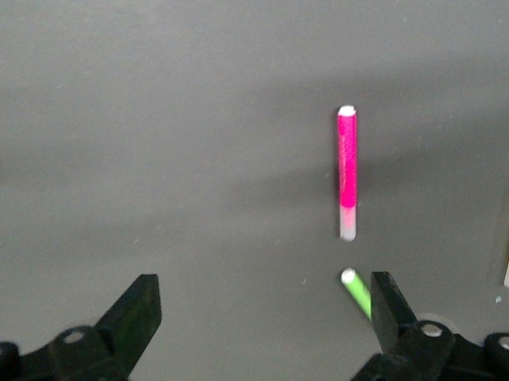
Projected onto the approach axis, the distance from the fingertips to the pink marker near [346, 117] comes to sixteen centimetres.
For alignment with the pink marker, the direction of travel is right.
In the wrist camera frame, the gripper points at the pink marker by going up.
